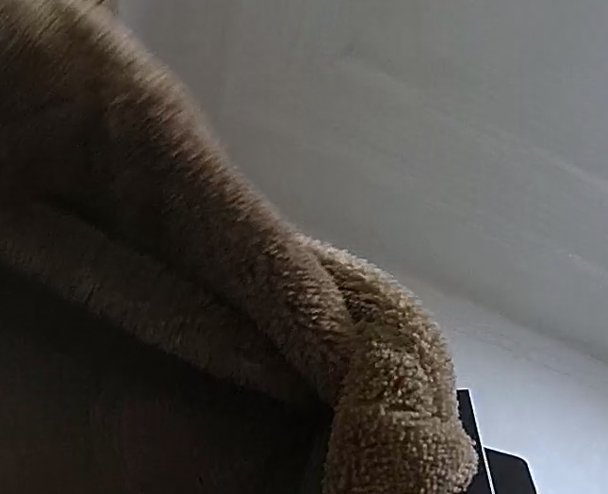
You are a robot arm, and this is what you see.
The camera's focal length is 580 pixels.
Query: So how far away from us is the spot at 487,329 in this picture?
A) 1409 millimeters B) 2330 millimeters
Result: B
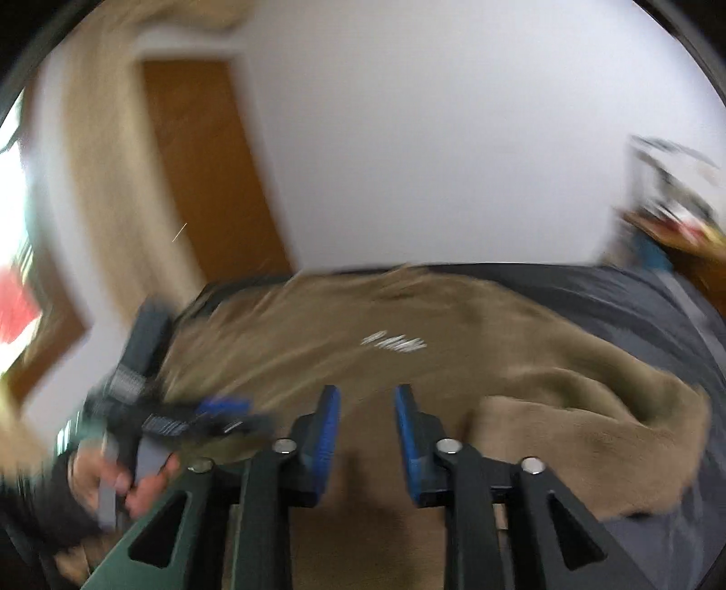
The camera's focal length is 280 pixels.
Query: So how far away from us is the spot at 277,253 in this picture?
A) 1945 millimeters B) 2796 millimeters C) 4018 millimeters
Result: A
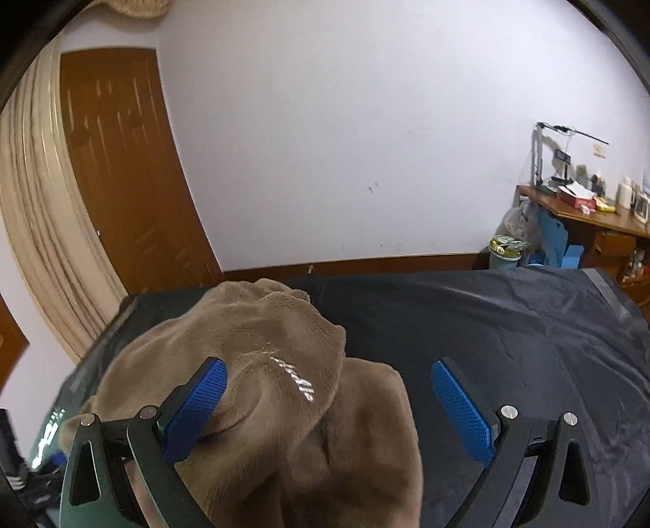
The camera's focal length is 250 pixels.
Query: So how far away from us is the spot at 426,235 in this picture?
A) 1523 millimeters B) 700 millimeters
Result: A
